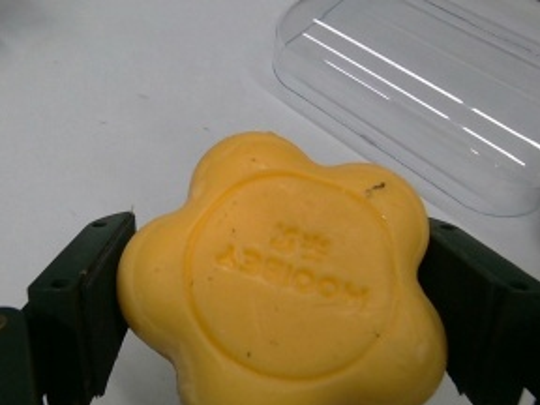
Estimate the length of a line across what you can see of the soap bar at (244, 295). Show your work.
Real size ≈ 4.7 cm
Opposite edges: (128, 315), (414, 268)
Size in the image = √((414 − 128)² + (315 − 268)²) = 290 px
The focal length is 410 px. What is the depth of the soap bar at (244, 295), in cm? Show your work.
Depth = focal length × real size ÷ size in the image = 410 × 4.7 ÷ 290 = 6.6 cm
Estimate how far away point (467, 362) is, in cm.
7.1
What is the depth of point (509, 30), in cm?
19.7
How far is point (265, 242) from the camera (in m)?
0.063
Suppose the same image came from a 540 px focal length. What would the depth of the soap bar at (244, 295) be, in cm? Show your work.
Depth = focal length × real size ÷ size in the image = 540 × 4.7 ÷ 290 = 8.8 cm
